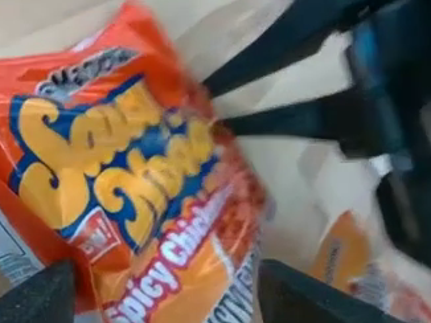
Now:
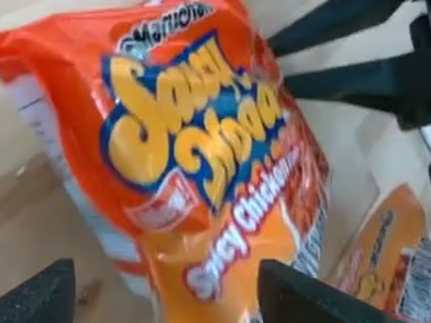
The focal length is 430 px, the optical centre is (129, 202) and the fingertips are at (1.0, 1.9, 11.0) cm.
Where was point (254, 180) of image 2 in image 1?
[186, 215]
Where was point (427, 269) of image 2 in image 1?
[375, 296]
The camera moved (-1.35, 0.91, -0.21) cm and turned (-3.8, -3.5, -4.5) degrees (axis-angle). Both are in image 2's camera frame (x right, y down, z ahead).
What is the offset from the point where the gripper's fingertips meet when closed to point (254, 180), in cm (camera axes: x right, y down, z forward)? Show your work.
Same point in image 1: (186, 215)
Lens distortion: small
Corrected for the turn = (186, 215) rotated by (3.8, 3.5, 4.5) degrees = (213, 192)
Disparity in x = 213 - 254 = -41 px
Pixels from centre = 213 - 129 = 84 px
Depth = (focal length · move right - pixels from centre · move ahead) / disparity = (430 · (-1.35) - 84 · (-0.21)) / (-41) = (-580.5 - (-17.64)) / (-41) = -562.86 / (-41) = 13.7 cm
Right of the camera = (x - centre x) · depth / focal length = (254 - 129) · 13.7 / 430 = 4.0 cm
Down from the camera = (y - centre y) · depth / focal length = (180 - 202) · 13.7 / 430 = -0.7 cm
From the fingertips = (right, down, depth) - fingertips = (4.0, -0.7, 13.7) - (1.0, 1.9, 11.0) = (3.0, -2.6, 2.7) cm
Is that point where the fingertips would close? no
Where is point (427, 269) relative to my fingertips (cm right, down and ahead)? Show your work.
Same point in image 1: (375, 296)
Lens distortion: small
Corrected for the turn = (375, 296) rotated by (3.8, 3.5, 4.5) degrees = (400, 290)
Disparity in x = 400 - 427 = -27 px
Pixels from centre = 400 - 129 = 271 px
Depth = (focal length · move right - pixels from centre · move ahead) / disparity = (430 · (-1.35) - 271 · (-0.21)) / (-27) = (-580.5 - (-56.91)) / (-27) = -523.59 / (-27) = 19.4 cm
Right of the camera ≈ 13.6 cm
Down from the camera ≈ 3.1 cm
From the fingertips = (right, down, depth) - fingertips = (13.6, 3.1, 19.4) - (1.0, 1.9, 11.0) = (12.6, 1.2, 8.4) cm
Is that point where the fingertips would close? no
